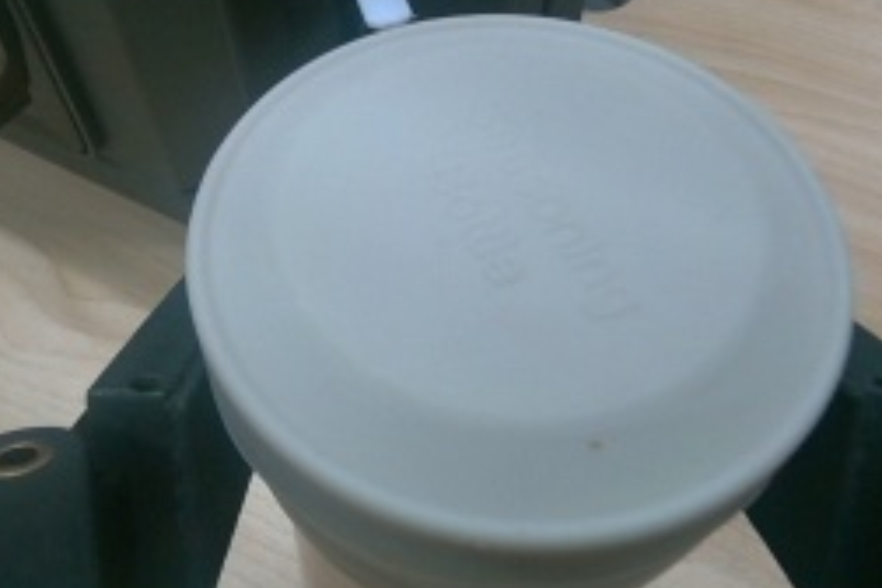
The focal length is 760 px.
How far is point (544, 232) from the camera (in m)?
0.067
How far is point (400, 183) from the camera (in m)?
0.071
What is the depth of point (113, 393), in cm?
7.0
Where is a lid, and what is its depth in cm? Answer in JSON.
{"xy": [516, 271], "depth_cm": 6.5}
